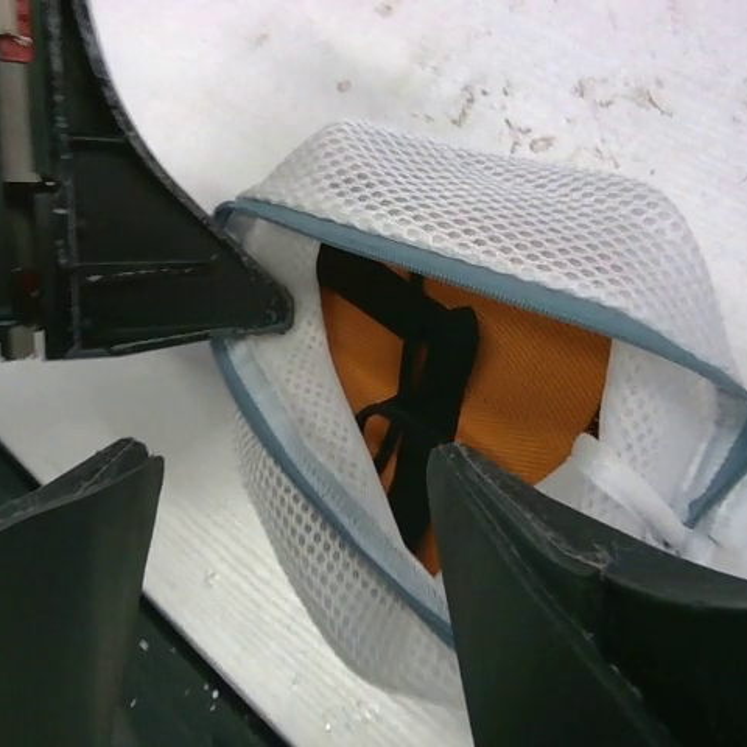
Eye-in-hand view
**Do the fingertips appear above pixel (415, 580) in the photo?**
yes

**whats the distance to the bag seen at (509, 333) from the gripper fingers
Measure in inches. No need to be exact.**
5

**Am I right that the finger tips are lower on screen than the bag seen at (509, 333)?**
yes

